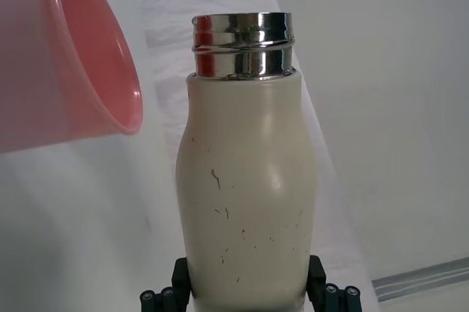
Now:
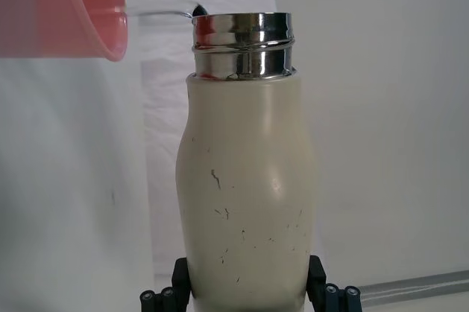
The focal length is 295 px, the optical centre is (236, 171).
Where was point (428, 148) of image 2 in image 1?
[457, 123]
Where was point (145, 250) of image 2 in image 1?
hidden
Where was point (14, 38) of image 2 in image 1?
[50, 139]
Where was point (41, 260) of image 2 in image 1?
[94, 300]
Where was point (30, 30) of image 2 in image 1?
[63, 133]
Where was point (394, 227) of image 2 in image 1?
[430, 210]
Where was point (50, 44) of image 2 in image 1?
[79, 138]
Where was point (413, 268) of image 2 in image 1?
[456, 250]
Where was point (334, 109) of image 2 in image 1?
[351, 98]
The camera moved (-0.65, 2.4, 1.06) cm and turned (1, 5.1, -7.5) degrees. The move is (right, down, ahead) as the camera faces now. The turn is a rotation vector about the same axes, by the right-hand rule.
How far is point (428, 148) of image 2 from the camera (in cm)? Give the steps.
In image 1: (457, 123)
Lens distortion: small
Corrected for the turn = (457, 123) rotated by (-1, -5.1, 7.5) degrees = (422, 157)
Disparity in y = 157 - 148 = 9 px, too small to triangulate
Estimated depth ≈ 76.5 cm
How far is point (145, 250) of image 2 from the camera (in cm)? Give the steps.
In image 1: hidden, so can't triangulate
Estimated depth ≈ 43.0 cm
